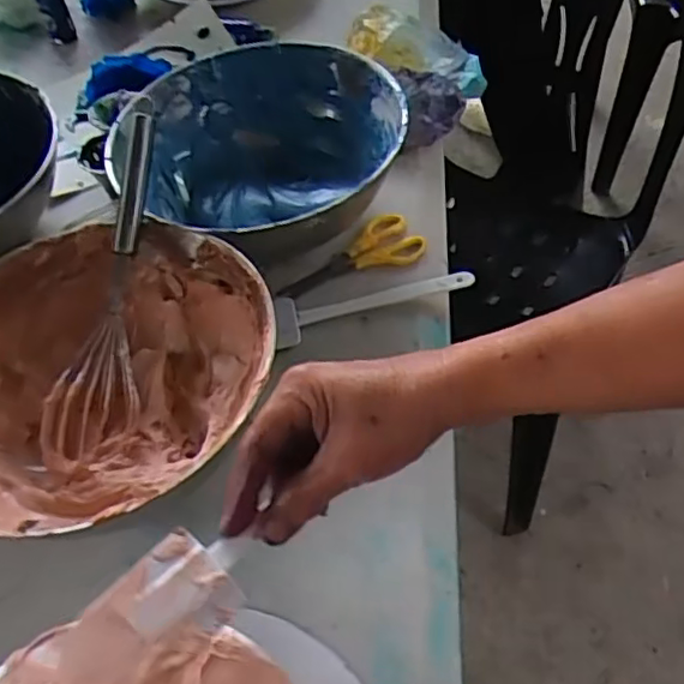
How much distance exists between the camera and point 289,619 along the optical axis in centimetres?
44.0

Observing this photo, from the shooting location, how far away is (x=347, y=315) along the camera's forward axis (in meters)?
0.582

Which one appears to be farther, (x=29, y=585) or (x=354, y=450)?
(x=29, y=585)

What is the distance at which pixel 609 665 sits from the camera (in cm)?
108.1

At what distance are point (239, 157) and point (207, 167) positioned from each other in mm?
35

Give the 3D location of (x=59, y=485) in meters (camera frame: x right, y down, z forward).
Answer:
(-0.187, 0.095, 0.485)

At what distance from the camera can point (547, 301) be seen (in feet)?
3.418

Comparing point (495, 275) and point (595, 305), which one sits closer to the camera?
point (595, 305)

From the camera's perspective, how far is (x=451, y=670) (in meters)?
0.417

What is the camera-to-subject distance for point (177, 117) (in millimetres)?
678

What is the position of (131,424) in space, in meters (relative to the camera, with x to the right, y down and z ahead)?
(-0.149, 0.058, 0.516)

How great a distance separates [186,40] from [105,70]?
0.462 feet

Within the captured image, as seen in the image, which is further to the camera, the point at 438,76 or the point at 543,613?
the point at 543,613

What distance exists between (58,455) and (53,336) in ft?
0.319

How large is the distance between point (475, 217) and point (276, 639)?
0.846 meters

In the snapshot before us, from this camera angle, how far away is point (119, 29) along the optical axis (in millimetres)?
907

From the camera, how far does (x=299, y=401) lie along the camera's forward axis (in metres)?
0.353

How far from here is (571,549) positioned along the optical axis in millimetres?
1202

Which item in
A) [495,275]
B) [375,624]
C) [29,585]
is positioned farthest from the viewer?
[495,275]

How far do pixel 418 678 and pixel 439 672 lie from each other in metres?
0.013

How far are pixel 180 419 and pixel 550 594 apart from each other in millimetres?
848

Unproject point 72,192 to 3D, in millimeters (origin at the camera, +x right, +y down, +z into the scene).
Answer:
(-263, -146, 714)

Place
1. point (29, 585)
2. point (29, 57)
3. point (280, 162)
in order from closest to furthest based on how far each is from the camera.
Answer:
point (29, 585)
point (280, 162)
point (29, 57)
